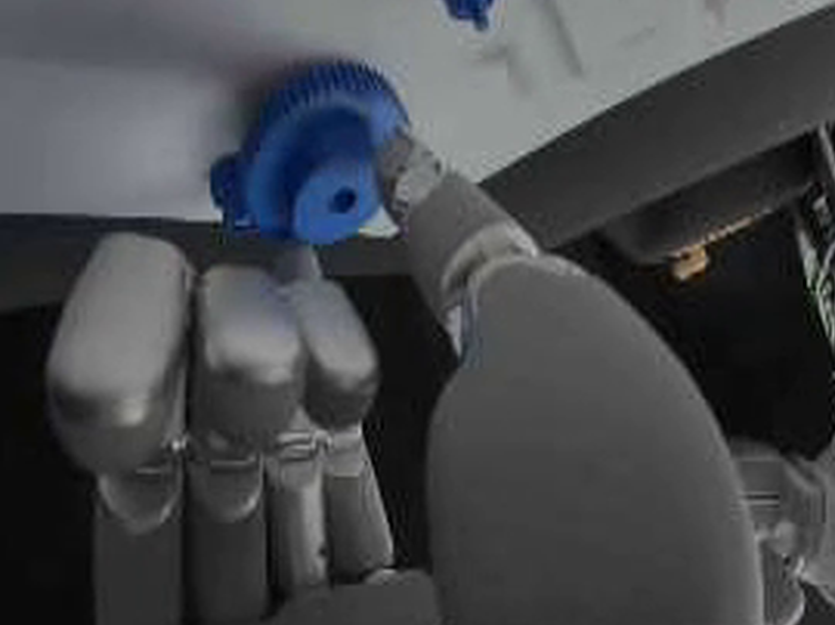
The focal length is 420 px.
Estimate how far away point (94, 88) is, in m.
0.087
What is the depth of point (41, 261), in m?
0.152
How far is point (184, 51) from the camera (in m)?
0.091
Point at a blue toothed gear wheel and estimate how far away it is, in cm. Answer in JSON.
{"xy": [301, 168], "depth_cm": 12.1}
